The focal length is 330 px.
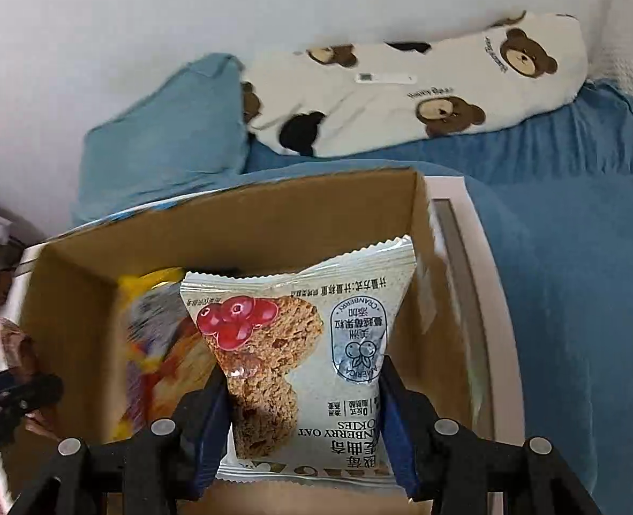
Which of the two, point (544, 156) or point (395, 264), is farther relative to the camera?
point (544, 156)

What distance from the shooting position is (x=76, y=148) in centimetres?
108.7

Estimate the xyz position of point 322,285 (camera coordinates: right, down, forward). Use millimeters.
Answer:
(2, 9, 101)

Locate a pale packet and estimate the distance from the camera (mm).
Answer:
[306, 343], 96 mm

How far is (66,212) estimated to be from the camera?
4.828 ft

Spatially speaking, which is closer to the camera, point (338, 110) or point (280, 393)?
point (280, 393)

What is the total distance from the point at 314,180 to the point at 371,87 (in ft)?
2.393

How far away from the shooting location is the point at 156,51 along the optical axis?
797mm

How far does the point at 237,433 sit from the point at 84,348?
281mm

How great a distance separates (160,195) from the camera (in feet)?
2.959

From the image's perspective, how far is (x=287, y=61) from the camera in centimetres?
84.5

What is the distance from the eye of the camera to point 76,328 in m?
0.270

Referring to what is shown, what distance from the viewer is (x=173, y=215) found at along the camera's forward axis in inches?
8.85

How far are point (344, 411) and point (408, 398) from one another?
2.0cm

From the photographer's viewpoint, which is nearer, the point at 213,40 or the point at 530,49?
the point at 530,49

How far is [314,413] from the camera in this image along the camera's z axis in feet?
0.300

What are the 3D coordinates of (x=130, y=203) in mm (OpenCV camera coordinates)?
(-585, -179, 926)

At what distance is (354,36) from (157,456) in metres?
1.040
